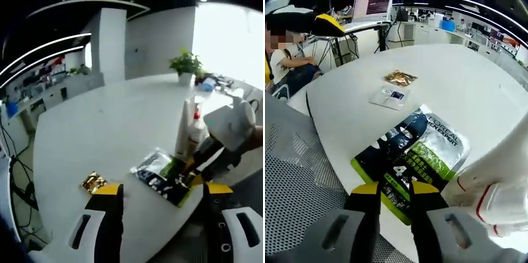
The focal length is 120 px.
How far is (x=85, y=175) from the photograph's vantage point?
29.9 cm

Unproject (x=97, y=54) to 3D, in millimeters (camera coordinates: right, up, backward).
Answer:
(-871, 1712, -2134)

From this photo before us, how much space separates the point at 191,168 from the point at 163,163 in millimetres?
87

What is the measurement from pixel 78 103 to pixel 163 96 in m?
0.616

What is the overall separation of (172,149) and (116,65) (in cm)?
281.6

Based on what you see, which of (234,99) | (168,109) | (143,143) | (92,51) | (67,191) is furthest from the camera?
(92,51)

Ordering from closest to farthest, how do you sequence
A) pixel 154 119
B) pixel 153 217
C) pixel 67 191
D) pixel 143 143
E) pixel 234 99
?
pixel 234 99 < pixel 153 217 < pixel 67 191 < pixel 143 143 < pixel 154 119

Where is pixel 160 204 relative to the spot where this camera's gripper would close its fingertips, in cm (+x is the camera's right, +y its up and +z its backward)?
(2.9, -10.5, -9.1)

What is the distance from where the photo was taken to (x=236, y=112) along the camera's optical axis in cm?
9.8

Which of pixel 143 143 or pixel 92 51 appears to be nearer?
pixel 143 143

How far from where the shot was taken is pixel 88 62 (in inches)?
153.03

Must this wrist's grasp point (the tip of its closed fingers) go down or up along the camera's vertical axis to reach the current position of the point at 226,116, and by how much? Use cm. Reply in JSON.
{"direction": "up", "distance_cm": 7.5}

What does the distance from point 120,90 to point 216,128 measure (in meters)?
0.897

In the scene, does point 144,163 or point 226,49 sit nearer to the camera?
point 144,163

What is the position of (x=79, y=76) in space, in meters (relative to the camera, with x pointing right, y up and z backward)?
(-0.623, 0.603, -1.130)

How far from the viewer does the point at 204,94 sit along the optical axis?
746 millimetres

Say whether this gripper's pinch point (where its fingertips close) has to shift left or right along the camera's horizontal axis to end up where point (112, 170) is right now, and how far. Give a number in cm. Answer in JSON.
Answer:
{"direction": "left", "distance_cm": 8.3}

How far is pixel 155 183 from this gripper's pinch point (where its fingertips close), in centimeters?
15.3

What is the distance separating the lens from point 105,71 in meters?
2.460

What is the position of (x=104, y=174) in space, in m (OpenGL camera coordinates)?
(-0.078, -0.114, -0.298)

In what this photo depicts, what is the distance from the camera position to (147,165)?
0.302 metres

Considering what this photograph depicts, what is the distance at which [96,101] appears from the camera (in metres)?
0.765

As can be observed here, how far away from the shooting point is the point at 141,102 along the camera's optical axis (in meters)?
0.654

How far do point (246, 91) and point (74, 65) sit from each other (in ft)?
19.963

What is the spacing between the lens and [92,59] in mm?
2330

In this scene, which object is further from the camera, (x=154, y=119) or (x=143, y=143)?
(x=154, y=119)

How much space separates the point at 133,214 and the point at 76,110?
679 mm
